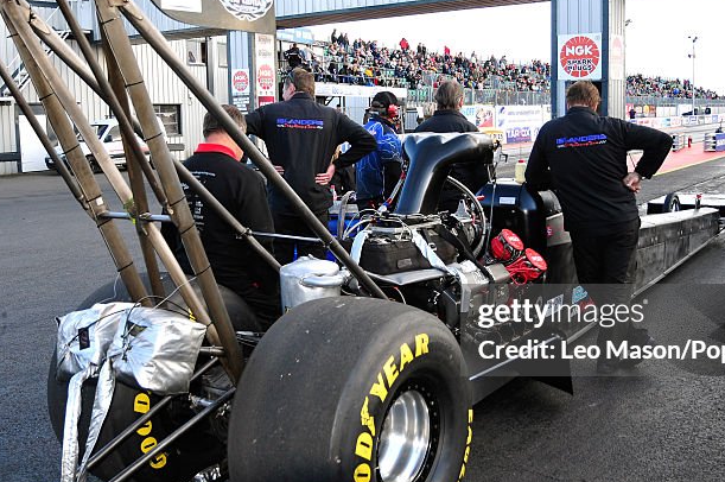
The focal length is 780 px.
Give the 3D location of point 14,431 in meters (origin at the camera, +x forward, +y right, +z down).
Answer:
(3.99, -1.78, 0.97)

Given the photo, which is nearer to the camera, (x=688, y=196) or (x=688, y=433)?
(x=688, y=433)

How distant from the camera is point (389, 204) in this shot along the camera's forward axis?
4200mm

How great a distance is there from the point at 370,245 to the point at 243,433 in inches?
50.6

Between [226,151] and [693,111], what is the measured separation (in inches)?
2501

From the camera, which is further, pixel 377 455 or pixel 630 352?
pixel 630 352

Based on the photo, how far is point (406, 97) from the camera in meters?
30.2

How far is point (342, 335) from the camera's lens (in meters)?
2.50

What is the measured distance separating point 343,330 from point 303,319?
151mm

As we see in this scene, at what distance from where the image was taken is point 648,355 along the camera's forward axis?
16.3 feet

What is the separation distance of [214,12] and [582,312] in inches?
127

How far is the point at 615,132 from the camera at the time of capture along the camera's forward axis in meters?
4.57

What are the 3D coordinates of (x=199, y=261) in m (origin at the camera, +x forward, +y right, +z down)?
(2.62, -0.55, 0.07)

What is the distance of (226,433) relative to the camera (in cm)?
293

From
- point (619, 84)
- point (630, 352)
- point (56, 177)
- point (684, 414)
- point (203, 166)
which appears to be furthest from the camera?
point (56, 177)

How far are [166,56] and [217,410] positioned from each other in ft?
4.00

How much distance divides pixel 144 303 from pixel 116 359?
548 mm

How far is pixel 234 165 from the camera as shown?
136 inches

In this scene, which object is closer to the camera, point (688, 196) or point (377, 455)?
point (377, 455)

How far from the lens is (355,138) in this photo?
208 inches

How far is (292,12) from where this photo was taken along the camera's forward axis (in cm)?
2441

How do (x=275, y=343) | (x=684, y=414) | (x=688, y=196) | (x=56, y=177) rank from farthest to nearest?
(x=56, y=177) > (x=688, y=196) > (x=684, y=414) > (x=275, y=343)

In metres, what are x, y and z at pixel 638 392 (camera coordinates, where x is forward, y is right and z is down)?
(4.39, 1.53, 0.83)
